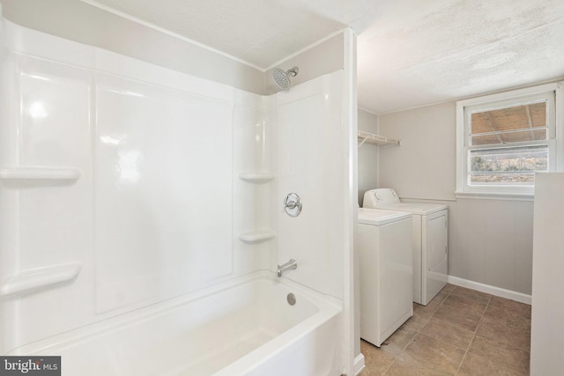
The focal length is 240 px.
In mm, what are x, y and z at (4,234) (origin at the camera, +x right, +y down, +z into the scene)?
(-1228, 207, 1046)

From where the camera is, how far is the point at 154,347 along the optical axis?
4.57 ft

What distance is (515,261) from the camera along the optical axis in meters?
2.42

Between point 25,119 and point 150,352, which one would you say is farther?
point 150,352

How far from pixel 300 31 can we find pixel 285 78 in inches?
11.7

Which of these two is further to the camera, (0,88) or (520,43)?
(520,43)

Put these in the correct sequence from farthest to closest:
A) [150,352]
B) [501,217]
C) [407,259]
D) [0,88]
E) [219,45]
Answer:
[501,217] > [407,259] > [219,45] > [150,352] > [0,88]

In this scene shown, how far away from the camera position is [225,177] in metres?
1.75

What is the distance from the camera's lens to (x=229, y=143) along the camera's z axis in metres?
1.76

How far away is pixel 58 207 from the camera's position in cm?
117

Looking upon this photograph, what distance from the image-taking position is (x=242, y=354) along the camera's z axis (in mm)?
1605

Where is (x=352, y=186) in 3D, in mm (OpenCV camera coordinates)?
(451, -11, 1501)

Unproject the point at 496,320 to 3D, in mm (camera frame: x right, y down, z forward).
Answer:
(1902, 1180, 2092)

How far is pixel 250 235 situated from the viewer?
1861mm

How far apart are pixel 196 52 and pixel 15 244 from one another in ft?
4.80

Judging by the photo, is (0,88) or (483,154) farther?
(483,154)

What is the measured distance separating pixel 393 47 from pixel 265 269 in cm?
196

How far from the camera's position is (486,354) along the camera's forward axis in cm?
170

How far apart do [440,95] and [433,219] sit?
4.55 feet

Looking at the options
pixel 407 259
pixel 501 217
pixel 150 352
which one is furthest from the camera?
pixel 501 217

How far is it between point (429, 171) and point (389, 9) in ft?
7.29

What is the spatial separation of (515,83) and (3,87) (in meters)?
3.74

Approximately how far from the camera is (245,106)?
1.85 metres
